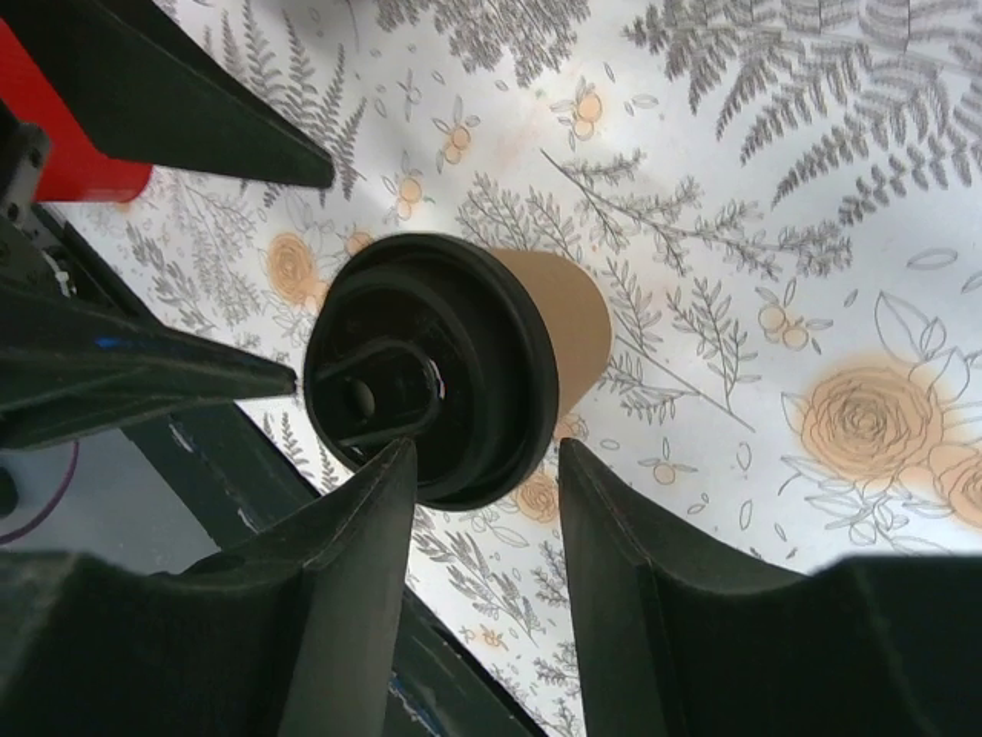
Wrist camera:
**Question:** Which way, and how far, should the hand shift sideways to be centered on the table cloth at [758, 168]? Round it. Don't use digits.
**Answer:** Nine centimetres right.

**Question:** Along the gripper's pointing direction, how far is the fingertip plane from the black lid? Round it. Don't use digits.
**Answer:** Three centimetres.

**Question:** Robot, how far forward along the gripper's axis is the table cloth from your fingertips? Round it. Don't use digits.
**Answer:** Eleven centimetres.

